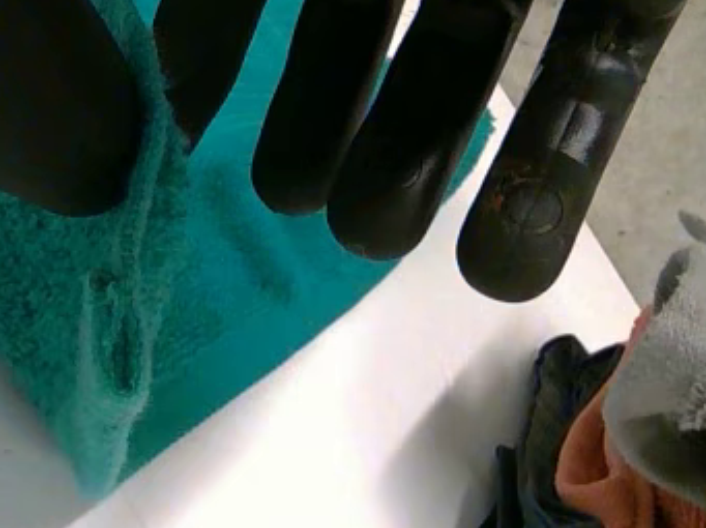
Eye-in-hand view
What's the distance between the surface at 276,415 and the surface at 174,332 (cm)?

4.4

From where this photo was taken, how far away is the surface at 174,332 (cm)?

22.2

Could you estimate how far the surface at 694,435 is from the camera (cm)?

22.0

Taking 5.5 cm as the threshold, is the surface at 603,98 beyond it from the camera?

yes

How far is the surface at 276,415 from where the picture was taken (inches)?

9.7

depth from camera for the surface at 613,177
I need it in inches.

25.9

